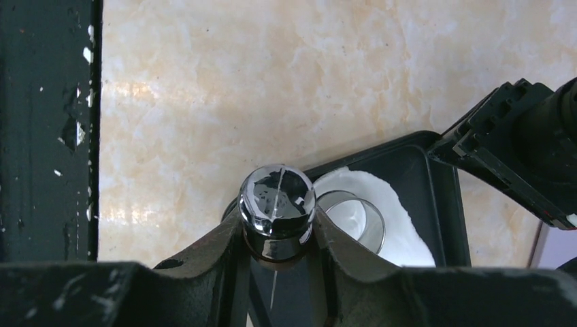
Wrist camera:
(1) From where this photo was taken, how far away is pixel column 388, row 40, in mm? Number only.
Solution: 282
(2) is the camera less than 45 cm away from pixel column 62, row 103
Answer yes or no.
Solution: yes
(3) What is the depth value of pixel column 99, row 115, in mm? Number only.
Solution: 234
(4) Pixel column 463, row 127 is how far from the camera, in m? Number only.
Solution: 0.222
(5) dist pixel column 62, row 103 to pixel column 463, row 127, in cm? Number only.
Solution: 30.9
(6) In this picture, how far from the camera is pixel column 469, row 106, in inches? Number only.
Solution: 12.5
